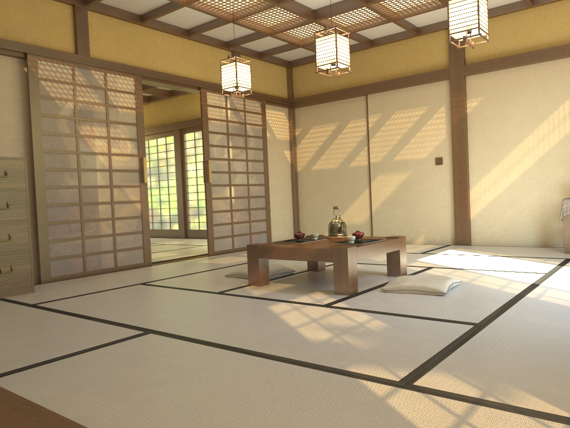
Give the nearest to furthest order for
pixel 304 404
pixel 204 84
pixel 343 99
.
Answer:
pixel 304 404, pixel 204 84, pixel 343 99

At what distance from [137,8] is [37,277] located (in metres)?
3.19

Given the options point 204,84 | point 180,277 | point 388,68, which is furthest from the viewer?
point 388,68

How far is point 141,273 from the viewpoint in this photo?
17.3 feet

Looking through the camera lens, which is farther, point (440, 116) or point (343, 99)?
point (343, 99)

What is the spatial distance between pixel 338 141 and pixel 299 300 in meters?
4.66

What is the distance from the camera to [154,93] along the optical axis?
9.79 metres

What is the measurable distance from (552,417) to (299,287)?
8.45ft

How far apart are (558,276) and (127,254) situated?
4.36m

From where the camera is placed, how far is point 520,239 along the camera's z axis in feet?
20.3

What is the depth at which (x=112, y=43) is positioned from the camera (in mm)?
5667

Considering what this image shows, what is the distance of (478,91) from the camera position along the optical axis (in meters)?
6.41

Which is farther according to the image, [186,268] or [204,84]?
[204,84]

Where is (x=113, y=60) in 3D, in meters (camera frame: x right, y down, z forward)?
(-1.97, -1.76, 5.68)

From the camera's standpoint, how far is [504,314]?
9.48 ft

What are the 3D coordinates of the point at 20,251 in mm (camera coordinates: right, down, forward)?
(-2293, 325, 4276)

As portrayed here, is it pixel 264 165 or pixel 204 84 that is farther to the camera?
pixel 264 165

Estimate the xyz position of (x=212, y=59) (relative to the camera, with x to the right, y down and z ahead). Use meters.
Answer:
(-1.01, -2.15, 6.91)

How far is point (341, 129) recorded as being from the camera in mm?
7746

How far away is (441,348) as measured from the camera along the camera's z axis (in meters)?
2.31

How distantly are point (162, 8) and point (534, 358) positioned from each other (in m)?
5.24

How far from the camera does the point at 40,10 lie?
198 inches

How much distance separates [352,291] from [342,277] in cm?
13
